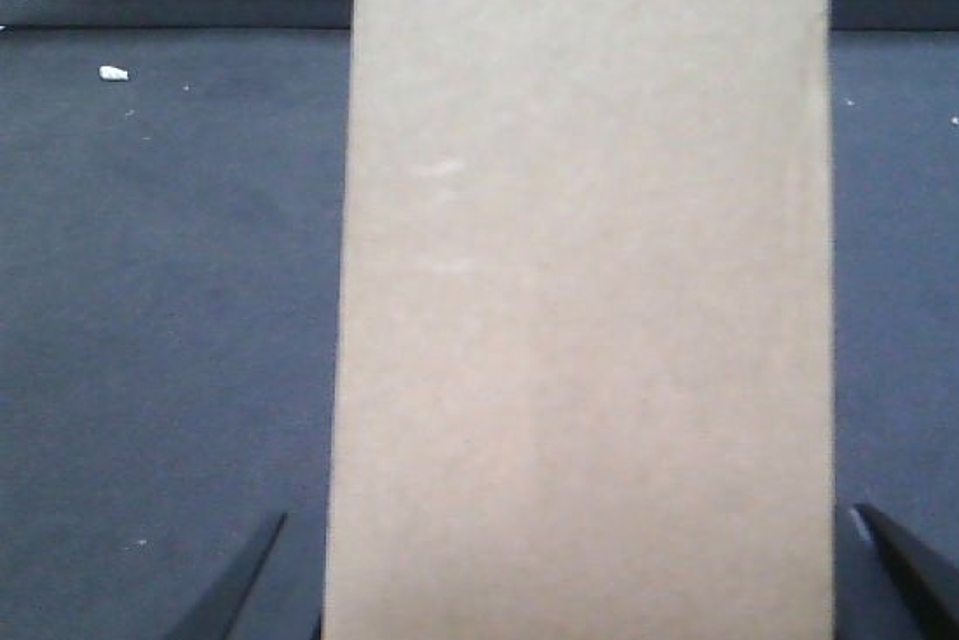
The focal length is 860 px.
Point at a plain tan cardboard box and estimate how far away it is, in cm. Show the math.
Pixel: (579, 537)
Endpoints: (340, 359), (830, 359)
Size in pixels = 830 − 340 = 490 px
Real size ≈ 4.6 cm
Depth = focal length × real size ÷ size in pixels = 860 × 4.6 ÷ 490 = 8.1 cm
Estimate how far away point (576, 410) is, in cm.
7.9
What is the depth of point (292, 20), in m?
1.14
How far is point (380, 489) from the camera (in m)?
0.08
